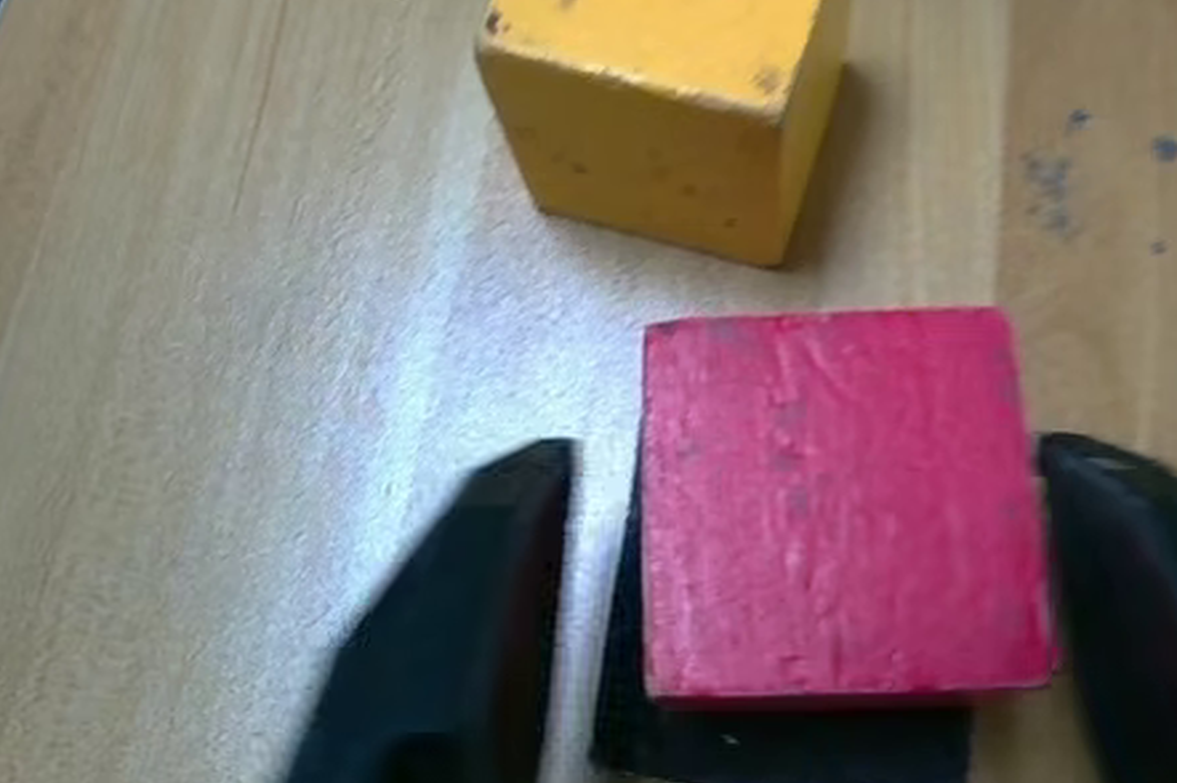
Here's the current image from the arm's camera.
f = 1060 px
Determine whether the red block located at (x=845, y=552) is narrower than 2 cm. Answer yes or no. no
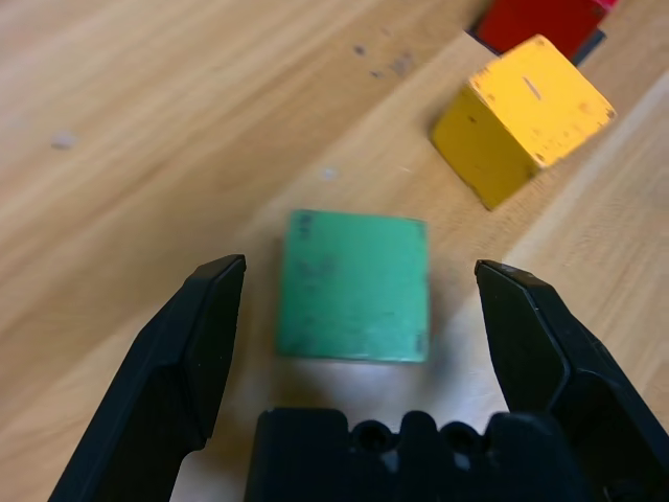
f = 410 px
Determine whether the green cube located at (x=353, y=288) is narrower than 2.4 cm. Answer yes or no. no
